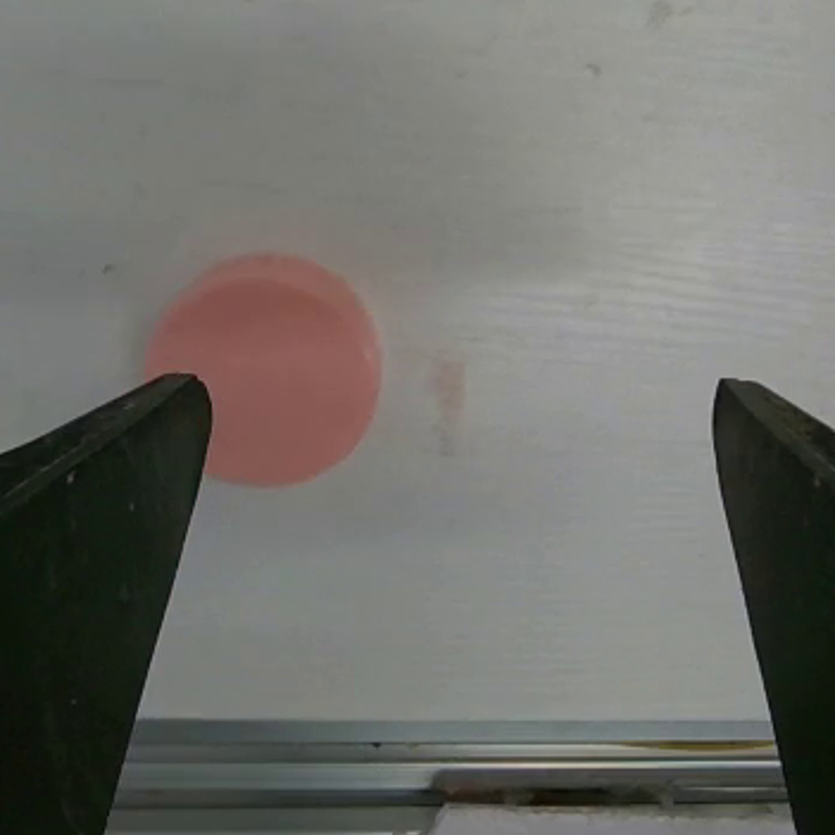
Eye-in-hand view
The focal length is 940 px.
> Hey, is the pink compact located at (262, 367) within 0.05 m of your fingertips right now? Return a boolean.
false
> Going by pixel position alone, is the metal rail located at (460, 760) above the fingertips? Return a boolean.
False.
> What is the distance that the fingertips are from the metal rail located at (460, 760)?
The fingertips are 18.4 cm from the metal rail located at (460, 760).
